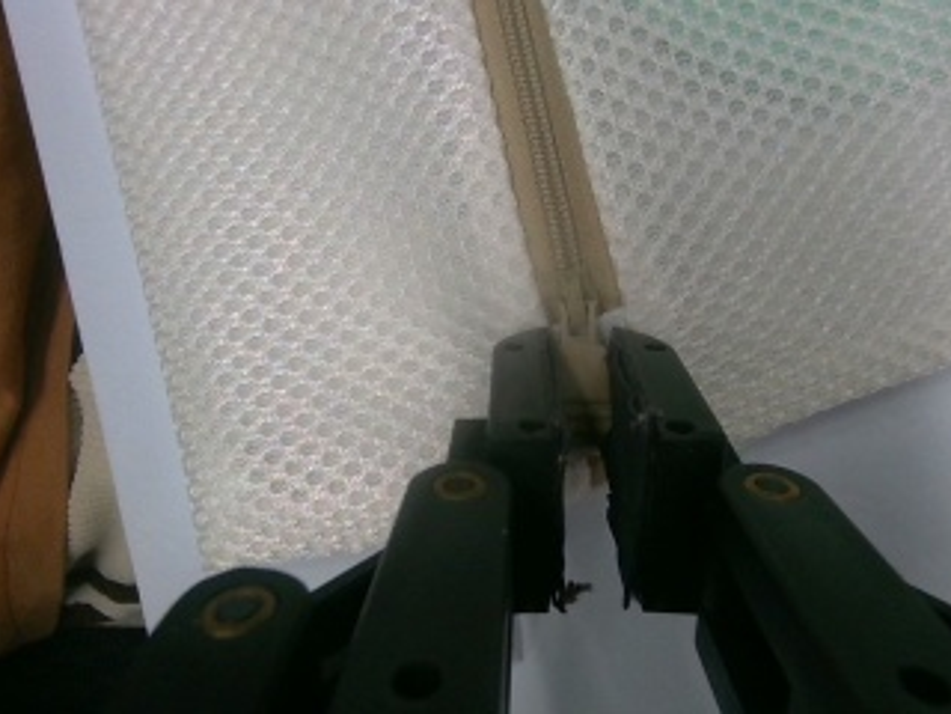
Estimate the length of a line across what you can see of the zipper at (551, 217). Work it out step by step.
Real span ≈ 1.2 cm
Endpoints: (524, 223), (597, 207)
Span in pixels = √((597 - 524)² + (223 - 207)²) = 75 px
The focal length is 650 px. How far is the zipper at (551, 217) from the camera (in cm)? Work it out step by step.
Depth = focal length × real span / span in pixels = 650 × 1.2 / 75 = 10.4 cm
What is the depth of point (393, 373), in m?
0.109
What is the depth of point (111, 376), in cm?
14.1
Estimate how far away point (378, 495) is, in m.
0.114
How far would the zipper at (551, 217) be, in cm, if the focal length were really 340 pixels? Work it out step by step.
Depth = focal length × real span / span in pixels = 340 × 1.2 / 75 = 5.4 cm
